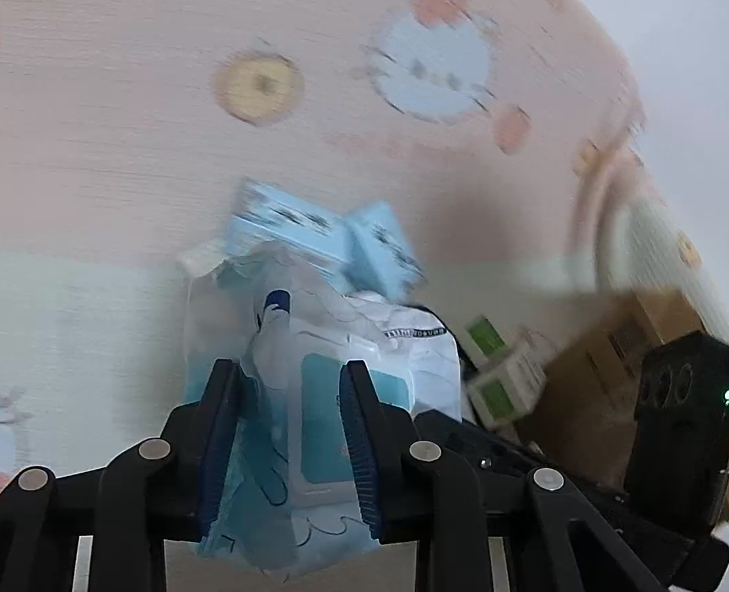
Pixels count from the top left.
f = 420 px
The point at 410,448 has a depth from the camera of 8.8 centimetres.
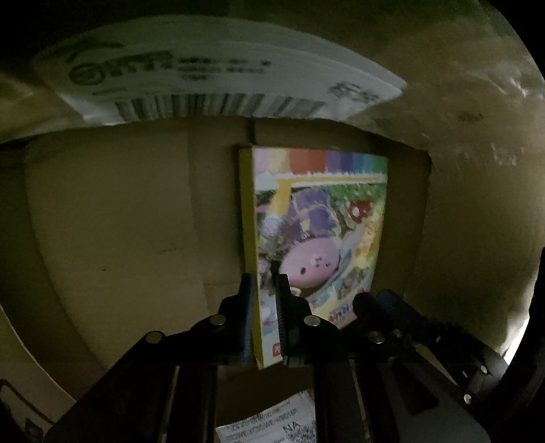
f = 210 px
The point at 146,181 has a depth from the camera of 10.2 centimetres.
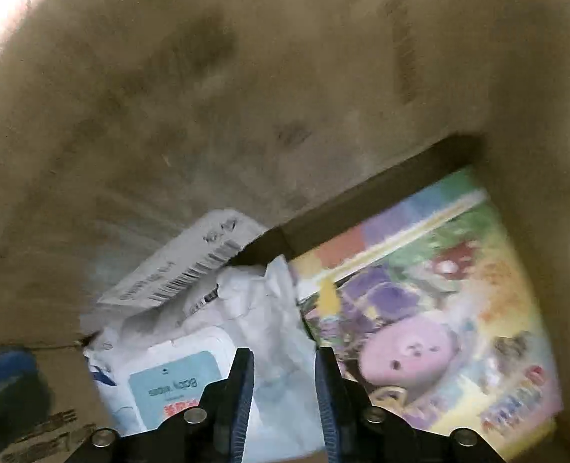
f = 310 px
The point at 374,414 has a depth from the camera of 6.6 centimetres.
